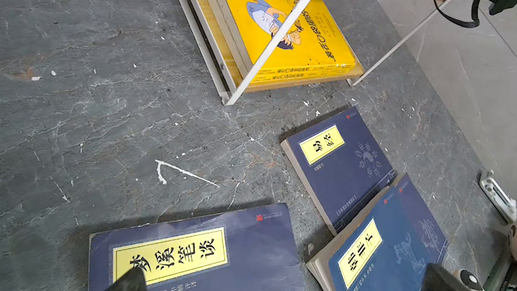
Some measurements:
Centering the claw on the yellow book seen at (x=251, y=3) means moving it 4.1 centimetres left and 5.8 centimetres up.
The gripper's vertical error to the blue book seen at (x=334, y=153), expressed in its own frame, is 13.1 centimetres down.
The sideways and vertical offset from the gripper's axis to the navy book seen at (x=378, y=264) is 11.9 centimetres right and 21.2 centimetres down.
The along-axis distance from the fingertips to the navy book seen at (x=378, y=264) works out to 17.6 centimetres.
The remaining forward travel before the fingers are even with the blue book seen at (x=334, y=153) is 29.1 centimetres.
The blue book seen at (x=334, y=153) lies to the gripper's right.
